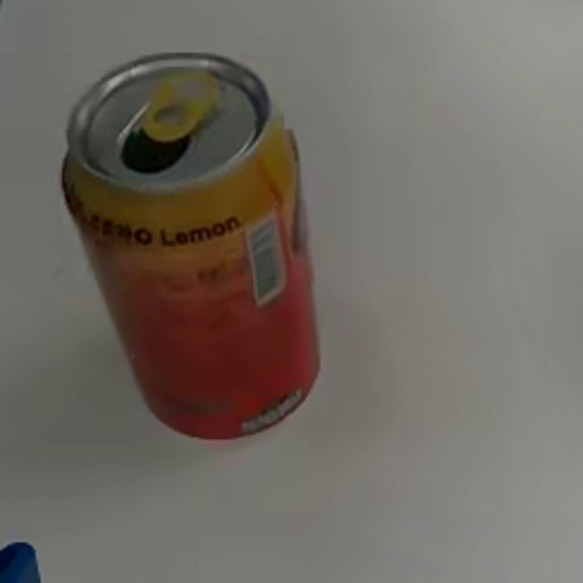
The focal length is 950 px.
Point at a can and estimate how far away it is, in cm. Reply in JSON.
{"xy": [189, 204], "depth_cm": 24.5}
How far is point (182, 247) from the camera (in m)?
0.250
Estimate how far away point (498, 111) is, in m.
0.444
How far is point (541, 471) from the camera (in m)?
0.326
